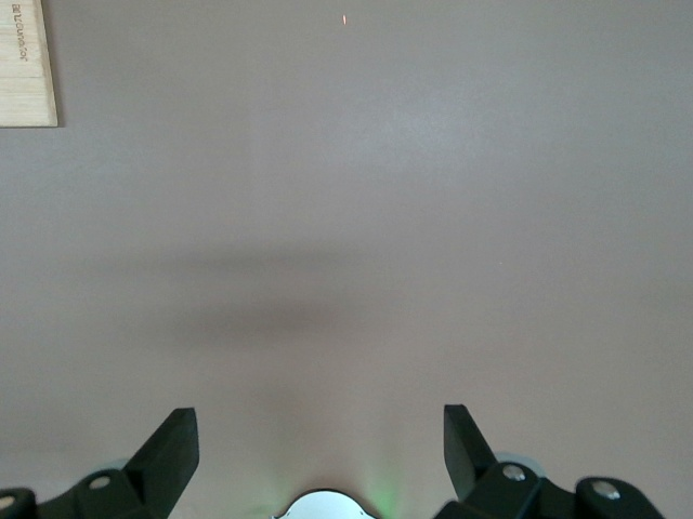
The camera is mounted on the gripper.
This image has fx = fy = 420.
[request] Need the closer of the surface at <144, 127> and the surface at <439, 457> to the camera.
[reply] the surface at <144, 127>
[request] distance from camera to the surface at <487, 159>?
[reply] about 60.3 cm
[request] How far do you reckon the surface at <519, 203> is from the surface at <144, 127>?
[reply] about 55.7 cm
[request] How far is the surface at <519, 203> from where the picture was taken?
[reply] about 61.5 cm
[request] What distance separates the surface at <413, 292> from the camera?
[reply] about 64.2 cm
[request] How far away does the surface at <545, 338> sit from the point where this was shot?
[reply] about 65.4 cm
